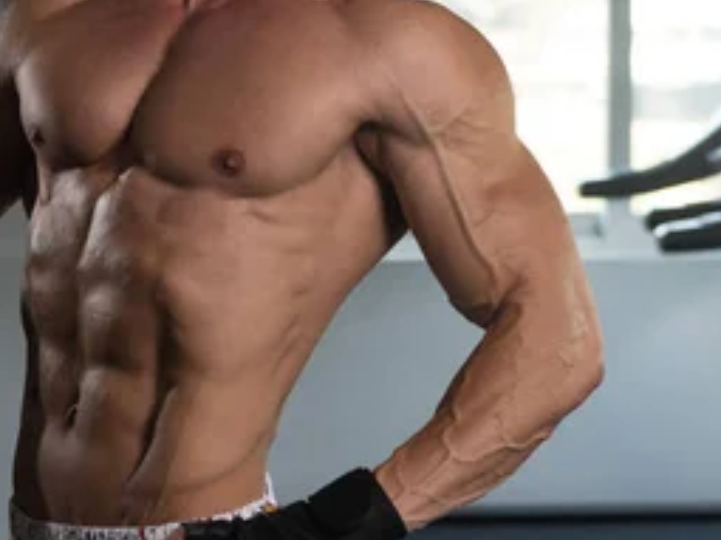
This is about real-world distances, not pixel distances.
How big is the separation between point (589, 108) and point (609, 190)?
28.1 inches

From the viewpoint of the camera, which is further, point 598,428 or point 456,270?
point 598,428

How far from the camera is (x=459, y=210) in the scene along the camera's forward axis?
1.79 meters

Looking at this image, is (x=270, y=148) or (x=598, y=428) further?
(x=598, y=428)

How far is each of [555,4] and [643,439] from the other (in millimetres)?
1118

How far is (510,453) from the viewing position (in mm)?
1760

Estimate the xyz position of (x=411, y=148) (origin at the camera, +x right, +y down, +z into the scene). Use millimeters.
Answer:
(42, -101, 1795)

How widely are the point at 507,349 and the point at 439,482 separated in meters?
0.12

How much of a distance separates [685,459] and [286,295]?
3.83 metres

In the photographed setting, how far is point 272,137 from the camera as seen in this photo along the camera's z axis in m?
1.77

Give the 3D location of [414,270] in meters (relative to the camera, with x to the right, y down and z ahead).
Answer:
(0.13, 0.00, 5.35)

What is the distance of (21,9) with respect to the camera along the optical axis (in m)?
1.92

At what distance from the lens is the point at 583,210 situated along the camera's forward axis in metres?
5.71

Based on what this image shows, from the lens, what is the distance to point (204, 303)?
5.84 feet

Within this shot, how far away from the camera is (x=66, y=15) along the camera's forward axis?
6.23ft

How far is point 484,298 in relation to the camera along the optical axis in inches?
71.0

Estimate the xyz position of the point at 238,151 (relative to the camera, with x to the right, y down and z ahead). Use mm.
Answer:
(-100, -98, 1775)

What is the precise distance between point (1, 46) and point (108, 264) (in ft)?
0.82

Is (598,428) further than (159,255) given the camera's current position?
Yes

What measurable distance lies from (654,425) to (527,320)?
3.78 metres

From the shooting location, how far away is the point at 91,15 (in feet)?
6.21
